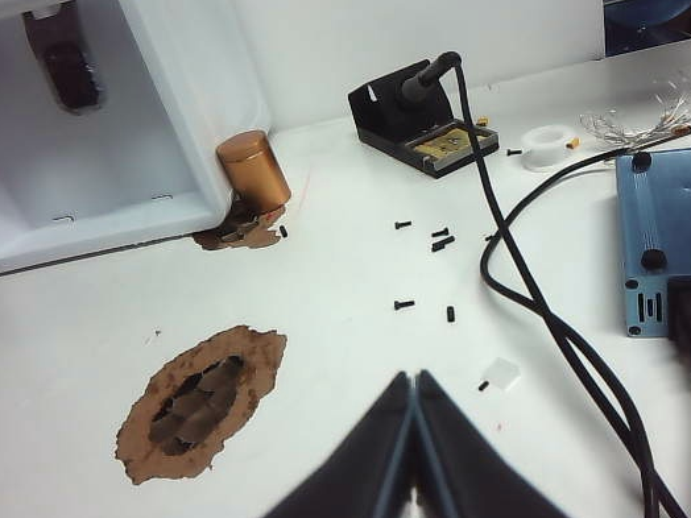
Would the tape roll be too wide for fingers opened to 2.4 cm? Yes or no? Yes.
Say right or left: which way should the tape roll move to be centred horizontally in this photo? Left.
